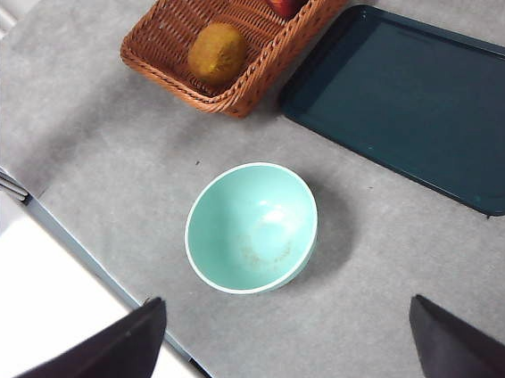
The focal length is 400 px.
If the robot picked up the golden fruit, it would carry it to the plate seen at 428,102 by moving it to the right in the frame.
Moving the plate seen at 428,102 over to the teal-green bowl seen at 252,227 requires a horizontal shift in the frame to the left.
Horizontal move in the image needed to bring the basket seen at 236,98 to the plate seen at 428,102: right.
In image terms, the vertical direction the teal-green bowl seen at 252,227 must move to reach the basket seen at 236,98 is up.
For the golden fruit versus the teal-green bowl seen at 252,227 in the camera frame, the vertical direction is up.
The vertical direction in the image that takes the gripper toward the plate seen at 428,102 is up.
